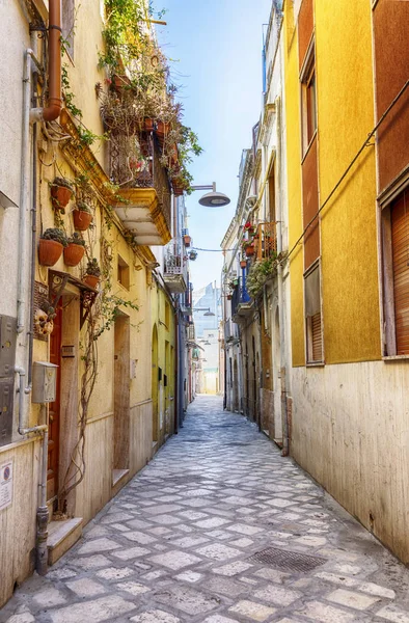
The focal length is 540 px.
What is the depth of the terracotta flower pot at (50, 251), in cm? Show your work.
Endpoints: (50, 239), (50, 267)
True span ≈ 23.0 cm
Span in the image = 267 - 239 = 28 px
Distance = focal length * true span / span in the image = 540 * 23.0 / 28 = 443.6 cm
